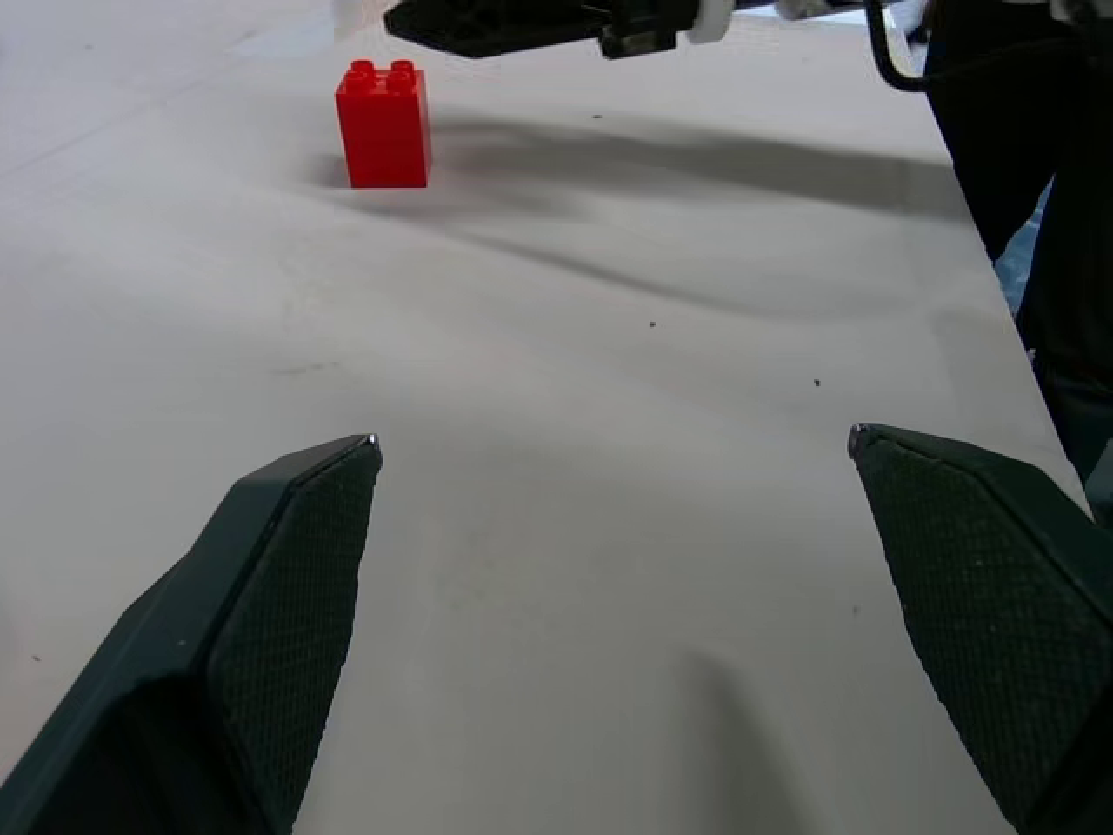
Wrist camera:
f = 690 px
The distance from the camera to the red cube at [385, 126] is 10.1 in.
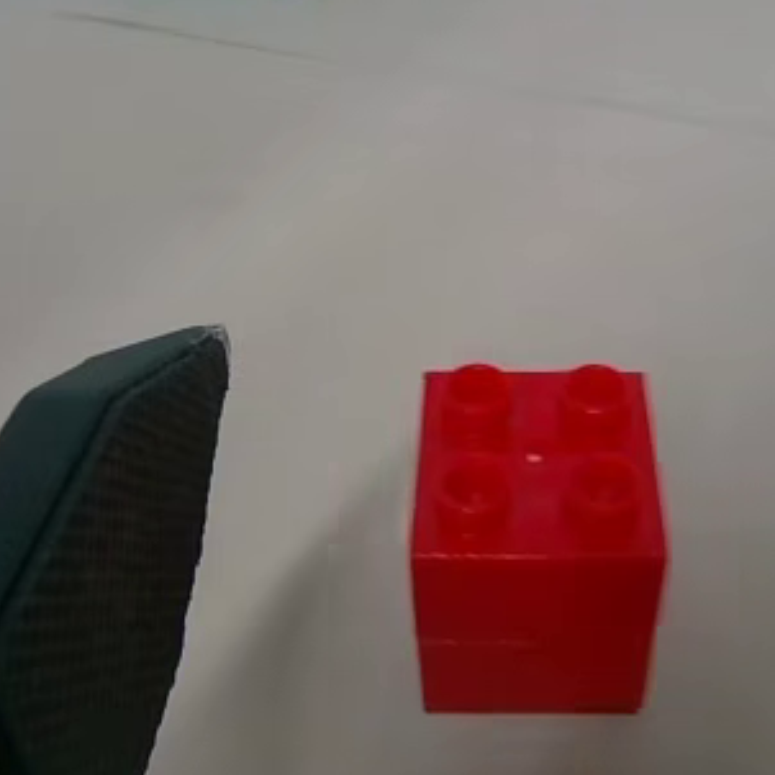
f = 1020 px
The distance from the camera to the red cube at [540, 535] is 4.4 in.
